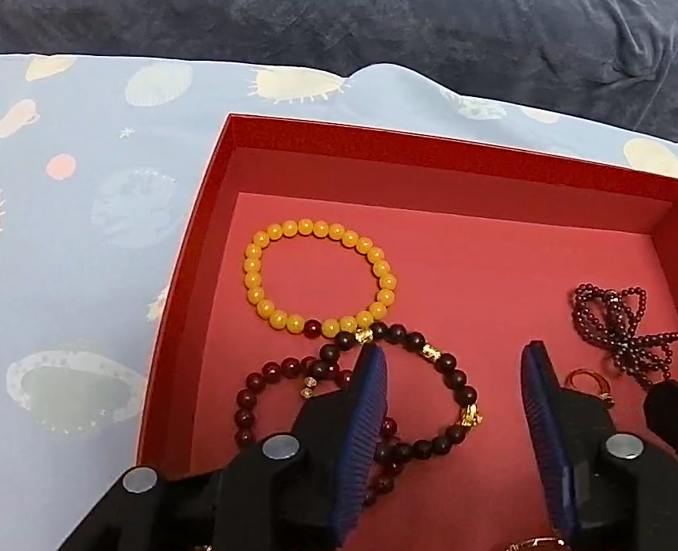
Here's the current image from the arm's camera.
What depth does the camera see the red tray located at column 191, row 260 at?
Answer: approximately 0.169 metres
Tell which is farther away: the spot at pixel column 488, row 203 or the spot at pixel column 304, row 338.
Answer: the spot at pixel column 488, row 203
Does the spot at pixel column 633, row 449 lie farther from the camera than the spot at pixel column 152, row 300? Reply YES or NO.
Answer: NO
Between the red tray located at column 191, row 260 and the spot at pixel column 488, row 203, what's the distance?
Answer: approximately 0.145 metres
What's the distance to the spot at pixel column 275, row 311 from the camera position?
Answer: approximately 0.200 metres
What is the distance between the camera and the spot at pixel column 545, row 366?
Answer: approximately 0.102 metres
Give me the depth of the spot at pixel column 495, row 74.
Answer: approximately 0.671 metres
